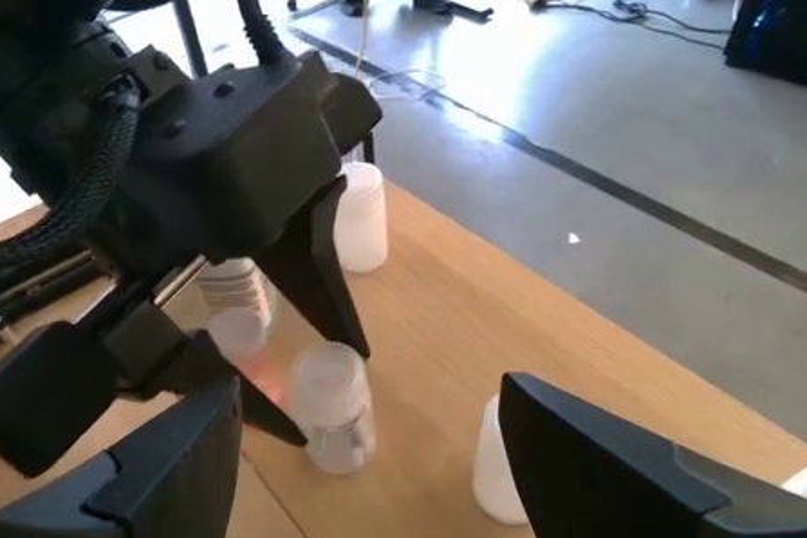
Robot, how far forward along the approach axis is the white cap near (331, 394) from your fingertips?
around 111 millimetres
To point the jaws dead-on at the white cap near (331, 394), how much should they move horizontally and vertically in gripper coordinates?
left 8 millimetres and down 64 millimetres
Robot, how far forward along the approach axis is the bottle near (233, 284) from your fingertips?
around 178 millimetres
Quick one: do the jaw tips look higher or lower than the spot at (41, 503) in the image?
higher
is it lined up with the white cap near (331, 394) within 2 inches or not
no
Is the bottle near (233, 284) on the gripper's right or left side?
left
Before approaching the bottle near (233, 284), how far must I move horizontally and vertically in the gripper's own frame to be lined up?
left 56 millimetres and down 40 millimetres
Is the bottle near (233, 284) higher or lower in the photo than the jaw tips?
higher
